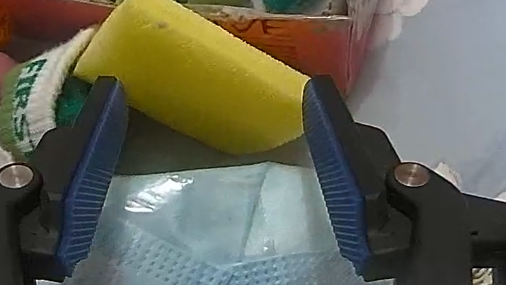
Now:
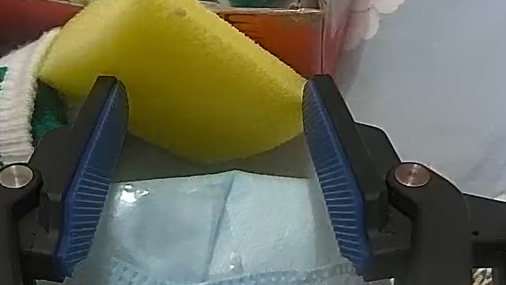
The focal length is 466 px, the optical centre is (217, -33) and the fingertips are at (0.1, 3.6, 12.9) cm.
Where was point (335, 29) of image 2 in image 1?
[361, 32]
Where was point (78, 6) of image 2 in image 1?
[110, 9]
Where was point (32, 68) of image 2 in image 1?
[59, 69]
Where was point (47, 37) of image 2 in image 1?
[78, 39]
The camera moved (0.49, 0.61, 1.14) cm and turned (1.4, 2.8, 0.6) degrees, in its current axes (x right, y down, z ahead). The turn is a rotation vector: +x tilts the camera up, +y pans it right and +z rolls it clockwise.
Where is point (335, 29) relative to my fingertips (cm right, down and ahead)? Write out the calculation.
Same point in image 1: (361, 32)
Lens distortion: too large to triangulate
Depth ≈ 14.8 cm
Right of the camera ≈ 3.9 cm
Down from the camera ≈ 2.0 cm
From the fingertips = (right, down, depth) - fingertips = (3.9, 2.0, 14.8) - (0.1, 3.6, 12.9) = (3.8, -1.6, 1.9) cm
Between the fingers? no
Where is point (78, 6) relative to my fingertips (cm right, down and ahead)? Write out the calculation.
Same point in image 1: (110, 9)
Lens distortion: too large to triangulate
Depth ≈ 14.2 cm
Right of the camera ≈ -4.4 cm
Down from the camera ≈ 1.2 cm
From the fingertips = (right, down, depth) - fingertips = (-4.4, 1.2, 14.2) - (0.1, 3.6, 12.9) = (-4.5, -2.4, 1.3) cm
Between the fingers? no
